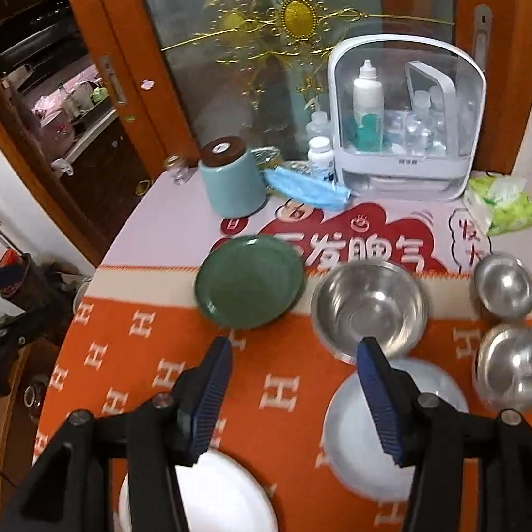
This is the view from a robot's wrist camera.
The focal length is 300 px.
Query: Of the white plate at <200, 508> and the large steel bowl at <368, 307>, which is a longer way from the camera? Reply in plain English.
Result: Comparing the white plate at <200, 508> with the large steel bowl at <368, 307>, the object at greater depth is the large steel bowl.
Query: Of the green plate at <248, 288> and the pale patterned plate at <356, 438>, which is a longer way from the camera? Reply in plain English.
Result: Comparing the green plate at <248, 288> with the pale patterned plate at <356, 438>, the object at greater depth is the green plate.
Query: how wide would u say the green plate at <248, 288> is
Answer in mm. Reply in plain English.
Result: The real-world width of the green plate at <248, 288> is close to 182 millimeters.
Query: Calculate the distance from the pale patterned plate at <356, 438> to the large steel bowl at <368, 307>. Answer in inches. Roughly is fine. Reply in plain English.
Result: Between the pale patterned plate at <356, 438> and the large steel bowl at <368, 307>, the distance is 7 inches.
